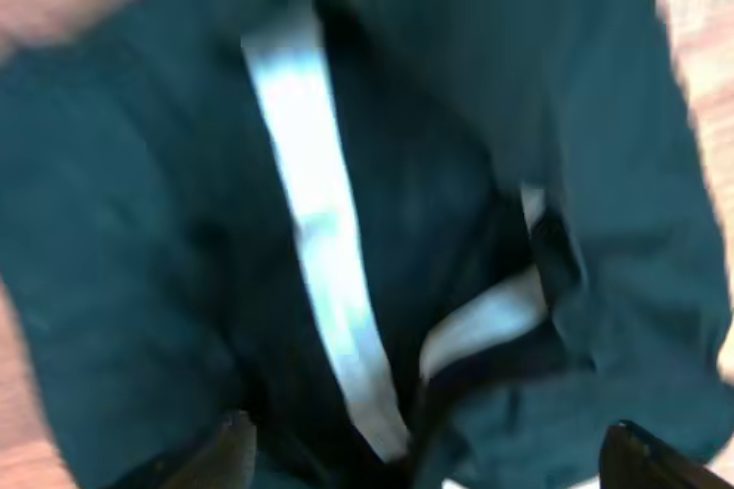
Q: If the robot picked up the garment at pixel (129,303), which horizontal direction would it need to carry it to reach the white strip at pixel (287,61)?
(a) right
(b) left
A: (a)
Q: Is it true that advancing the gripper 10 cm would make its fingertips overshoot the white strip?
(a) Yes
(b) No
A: (b)
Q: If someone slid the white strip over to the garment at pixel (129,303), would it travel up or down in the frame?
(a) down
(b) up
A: (a)
